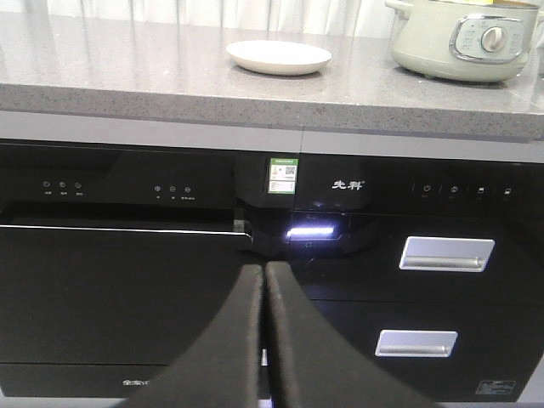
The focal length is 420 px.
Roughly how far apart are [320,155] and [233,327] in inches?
23.72

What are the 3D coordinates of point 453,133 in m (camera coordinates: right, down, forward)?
(0.293, -0.082, 0.647)

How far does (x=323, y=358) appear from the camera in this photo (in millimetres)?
73

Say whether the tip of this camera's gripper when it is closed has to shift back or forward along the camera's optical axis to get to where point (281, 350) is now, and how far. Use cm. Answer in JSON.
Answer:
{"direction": "back", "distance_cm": 4.3}

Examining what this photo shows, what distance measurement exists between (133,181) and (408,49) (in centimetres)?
53.9

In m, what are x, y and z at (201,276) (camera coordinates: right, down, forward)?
(-0.108, 0.165, 0.774)

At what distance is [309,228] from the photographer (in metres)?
0.74

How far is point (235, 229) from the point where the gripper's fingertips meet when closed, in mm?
596

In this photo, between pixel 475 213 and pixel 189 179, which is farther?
pixel 475 213

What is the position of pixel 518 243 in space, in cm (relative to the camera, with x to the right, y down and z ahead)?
(46.6, 10.3, 77.0)

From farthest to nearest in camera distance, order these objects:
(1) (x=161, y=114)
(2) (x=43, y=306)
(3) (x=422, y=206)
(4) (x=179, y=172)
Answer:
(2) (x=43, y=306)
(3) (x=422, y=206)
(4) (x=179, y=172)
(1) (x=161, y=114)

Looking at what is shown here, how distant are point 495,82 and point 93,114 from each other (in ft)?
2.29

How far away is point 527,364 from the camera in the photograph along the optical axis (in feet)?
3.08

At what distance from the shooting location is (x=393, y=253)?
2.536 ft

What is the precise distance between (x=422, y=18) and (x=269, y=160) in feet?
1.22

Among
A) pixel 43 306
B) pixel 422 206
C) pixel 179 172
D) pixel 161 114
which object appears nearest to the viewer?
pixel 161 114

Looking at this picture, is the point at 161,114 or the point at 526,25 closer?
the point at 161,114

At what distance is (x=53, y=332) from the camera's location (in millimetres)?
880

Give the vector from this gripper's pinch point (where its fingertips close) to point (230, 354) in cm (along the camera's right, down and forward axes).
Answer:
(-0.6, -0.1, -4.7)

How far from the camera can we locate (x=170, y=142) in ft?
2.13

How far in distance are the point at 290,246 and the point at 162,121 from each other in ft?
1.02

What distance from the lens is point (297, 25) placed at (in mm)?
1168

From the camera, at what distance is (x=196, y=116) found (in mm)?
626

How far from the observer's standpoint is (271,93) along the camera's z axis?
0.64 m

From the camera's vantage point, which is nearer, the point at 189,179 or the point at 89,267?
the point at 189,179

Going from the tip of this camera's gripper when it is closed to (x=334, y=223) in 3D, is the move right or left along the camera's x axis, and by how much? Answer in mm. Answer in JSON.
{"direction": "right", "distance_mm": 127}
